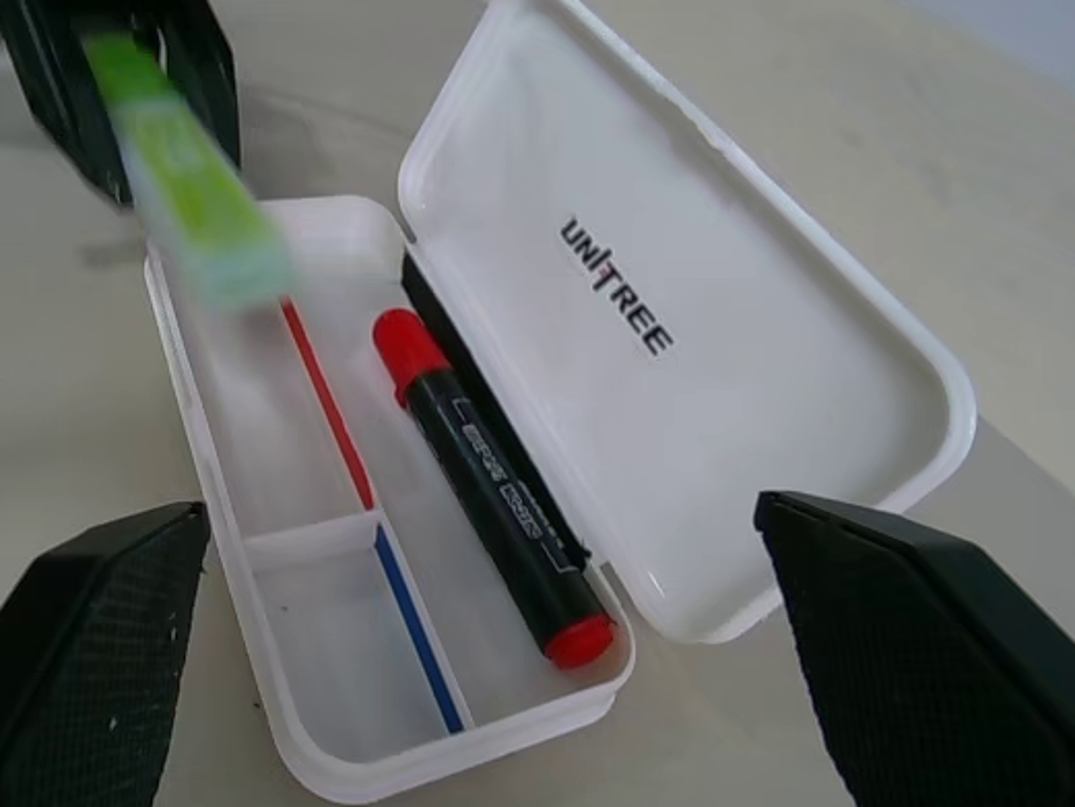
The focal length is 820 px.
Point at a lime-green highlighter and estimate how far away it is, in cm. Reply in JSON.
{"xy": [215, 236], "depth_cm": 20.0}
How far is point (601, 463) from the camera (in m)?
0.227
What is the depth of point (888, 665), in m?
0.075
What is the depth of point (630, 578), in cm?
21.6
